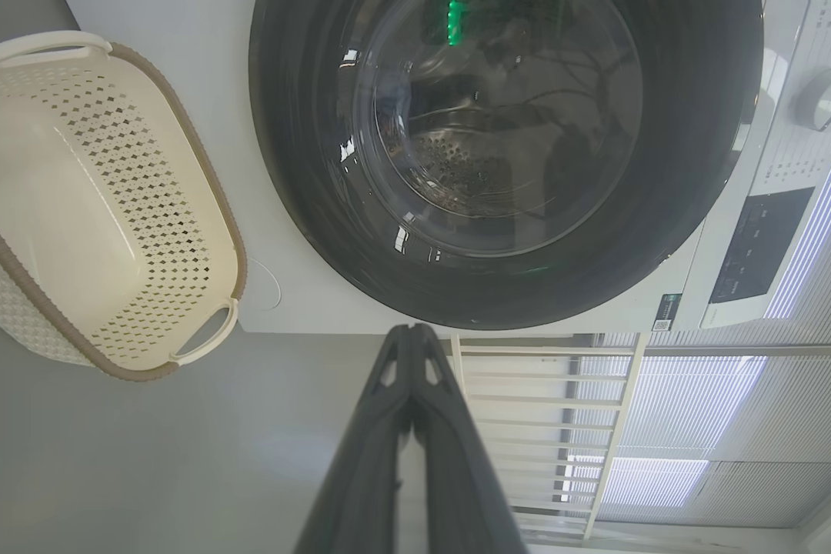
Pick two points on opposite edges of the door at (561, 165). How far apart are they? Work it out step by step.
Physical size ≈ 45.7 cm
Edges: (265, 165), (730, 165)
Apparent size = 730 - 265 = 465 px
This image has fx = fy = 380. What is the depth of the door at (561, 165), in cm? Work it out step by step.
Distance from the camera = focal length * physical size / apparent size = 380 * 45.7 / 465 = 37.3 cm
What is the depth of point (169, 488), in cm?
49.8
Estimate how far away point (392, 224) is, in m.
0.451
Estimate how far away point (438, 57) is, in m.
0.385
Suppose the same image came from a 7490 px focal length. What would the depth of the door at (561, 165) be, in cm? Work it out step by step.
Distance from the camera = focal length * physical size / apparent size = 7490 * 45.7 / 465 = 736.1 cm
